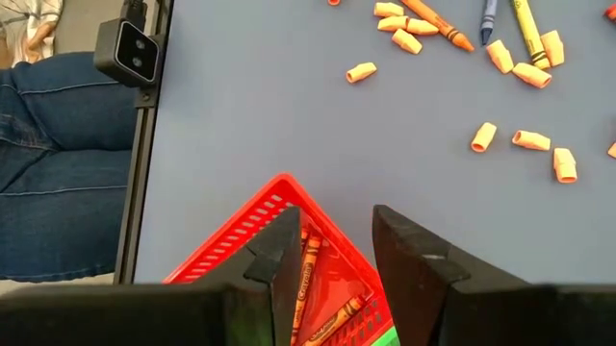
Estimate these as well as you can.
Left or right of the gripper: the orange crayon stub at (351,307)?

right

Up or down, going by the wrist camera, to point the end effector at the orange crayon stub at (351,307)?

down

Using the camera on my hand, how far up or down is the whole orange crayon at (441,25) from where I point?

3.1 in up

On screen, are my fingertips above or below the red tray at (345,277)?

above

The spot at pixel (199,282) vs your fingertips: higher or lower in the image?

lower

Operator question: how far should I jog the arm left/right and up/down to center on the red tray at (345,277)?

0.7 in right; 4.0 in down

